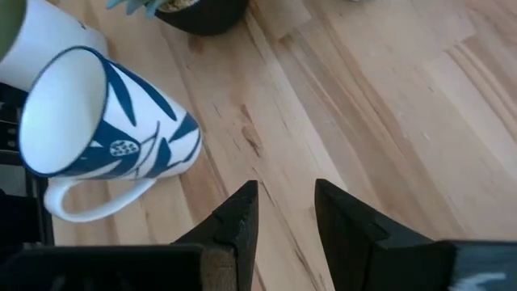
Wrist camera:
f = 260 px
<question>How far apart sideways are the gripper tips and the blue-patterned mug, and in what direction?</question>
<answer>0.099m to the left.</answer>
<question>Tell me the up/down offset of the blue-patterned mug relative to the end effector's line of sight in the wrist image.</question>
<answer>0.012m up.</answer>
<question>How far must I push the gripper forward so the fingertips line up with the blue-patterned mug?</question>
<answer>0.045m.</answer>
